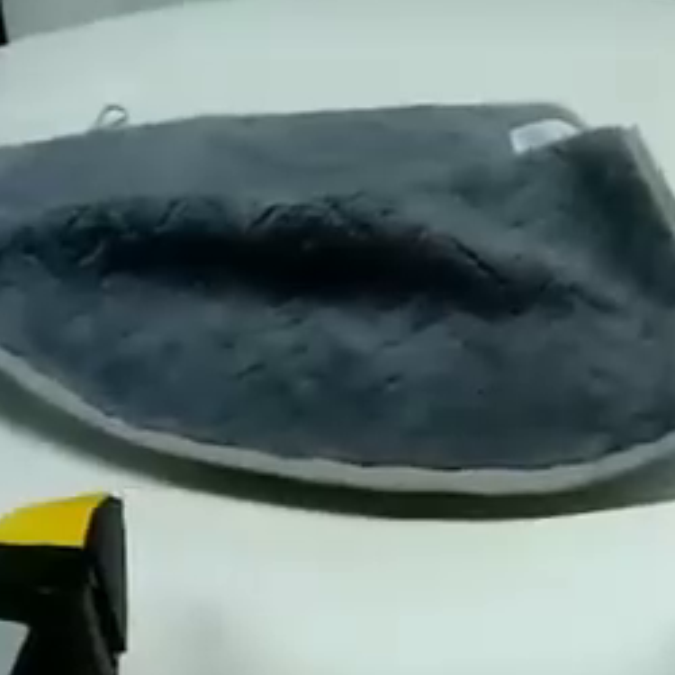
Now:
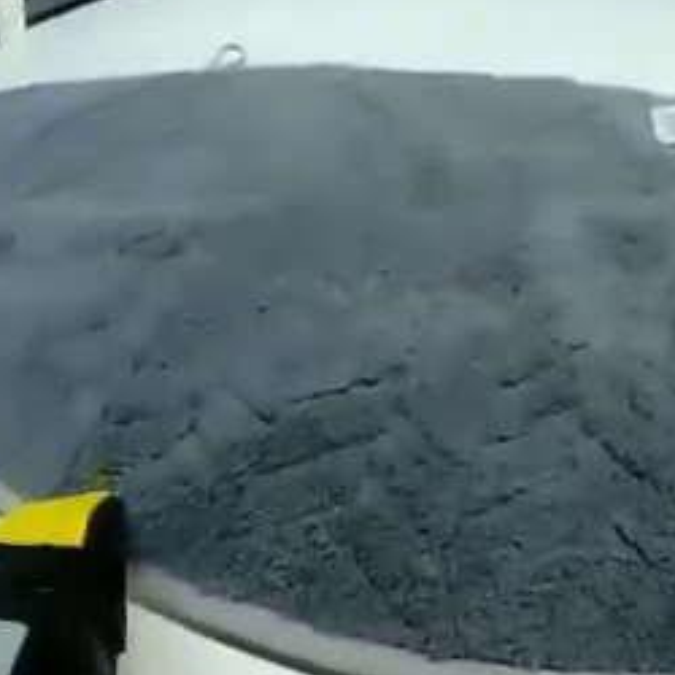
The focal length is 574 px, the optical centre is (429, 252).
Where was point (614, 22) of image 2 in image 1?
[452, 46]
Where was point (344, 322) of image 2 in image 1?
hidden
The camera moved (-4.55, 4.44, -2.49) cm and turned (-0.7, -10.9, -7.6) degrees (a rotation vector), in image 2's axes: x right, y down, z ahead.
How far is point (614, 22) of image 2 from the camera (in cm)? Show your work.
Match in image 1: (452, 46)
Lens distortion: too large to triangulate
Estimated depth ≈ 57.1 cm
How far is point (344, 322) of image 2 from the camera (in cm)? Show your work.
Match in image 1: hidden, so can't triangulate
Estimated depth ≈ 15.9 cm
